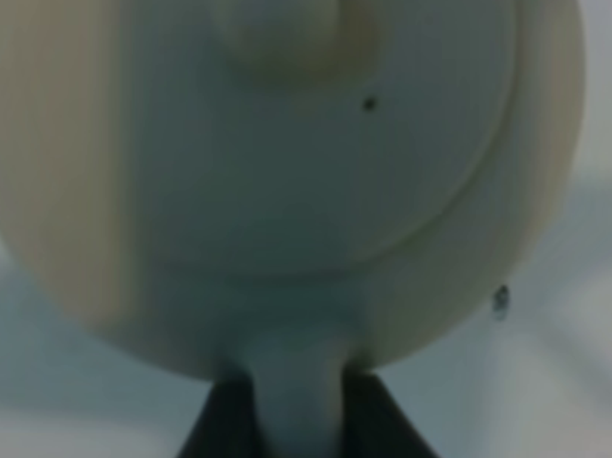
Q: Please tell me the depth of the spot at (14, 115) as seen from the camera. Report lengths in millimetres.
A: 160
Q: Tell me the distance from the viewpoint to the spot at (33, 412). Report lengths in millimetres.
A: 190
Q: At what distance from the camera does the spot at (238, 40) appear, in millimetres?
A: 161
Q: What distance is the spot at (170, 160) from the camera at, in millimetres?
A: 158
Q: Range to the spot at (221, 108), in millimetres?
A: 160
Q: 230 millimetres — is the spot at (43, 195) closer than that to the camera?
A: Yes.
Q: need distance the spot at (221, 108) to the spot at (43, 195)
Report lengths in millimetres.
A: 36
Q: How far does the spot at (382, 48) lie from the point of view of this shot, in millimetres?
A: 164
